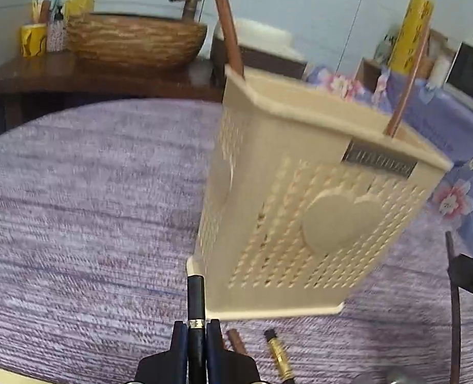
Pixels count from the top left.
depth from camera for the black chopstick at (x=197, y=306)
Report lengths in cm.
12.3
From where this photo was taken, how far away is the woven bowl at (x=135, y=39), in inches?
25.2
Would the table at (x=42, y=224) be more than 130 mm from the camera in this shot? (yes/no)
Yes.
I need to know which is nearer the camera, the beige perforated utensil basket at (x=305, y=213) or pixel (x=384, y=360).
beige perforated utensil basket at (x=305, y=213)
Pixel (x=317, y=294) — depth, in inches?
8.8
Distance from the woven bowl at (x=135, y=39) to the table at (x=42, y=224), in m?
0.560
